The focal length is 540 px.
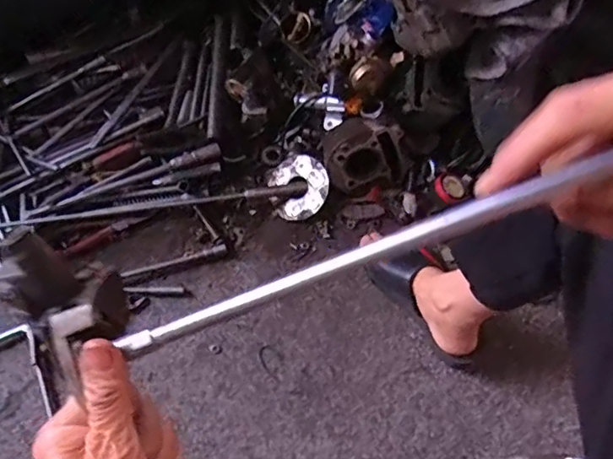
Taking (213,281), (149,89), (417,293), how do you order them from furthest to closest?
(149,89), (213,281), (417,293)

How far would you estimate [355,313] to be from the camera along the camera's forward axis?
797 mm

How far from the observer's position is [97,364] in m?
0.272

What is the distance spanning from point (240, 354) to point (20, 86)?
1.960ft

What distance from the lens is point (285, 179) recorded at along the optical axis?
2.872 ft

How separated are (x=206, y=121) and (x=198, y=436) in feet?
1.634

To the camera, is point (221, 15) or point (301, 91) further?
point (221, 15)

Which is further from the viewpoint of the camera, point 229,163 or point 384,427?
point 229,163

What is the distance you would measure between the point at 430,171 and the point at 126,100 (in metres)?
0.530

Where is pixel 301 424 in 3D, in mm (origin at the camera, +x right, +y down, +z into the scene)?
(-8, 269, 740)

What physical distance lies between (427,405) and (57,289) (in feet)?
1.922

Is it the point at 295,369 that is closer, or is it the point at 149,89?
the point at 295,369

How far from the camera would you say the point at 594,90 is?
0.198 meters

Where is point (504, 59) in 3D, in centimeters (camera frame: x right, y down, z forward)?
(25.5, -21.9, 69.2)

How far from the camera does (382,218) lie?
86.7cm

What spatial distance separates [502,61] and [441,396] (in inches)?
18.08

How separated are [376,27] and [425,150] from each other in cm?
20.5

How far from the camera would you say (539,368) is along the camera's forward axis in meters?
0.760

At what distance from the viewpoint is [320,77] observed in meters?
0.837

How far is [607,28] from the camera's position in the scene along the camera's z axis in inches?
37.24

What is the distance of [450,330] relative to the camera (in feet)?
2.275

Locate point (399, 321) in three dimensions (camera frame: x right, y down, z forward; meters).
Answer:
(0.138, 0.136, 0.796)

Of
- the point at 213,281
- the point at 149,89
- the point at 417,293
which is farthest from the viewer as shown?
the point at 149,89
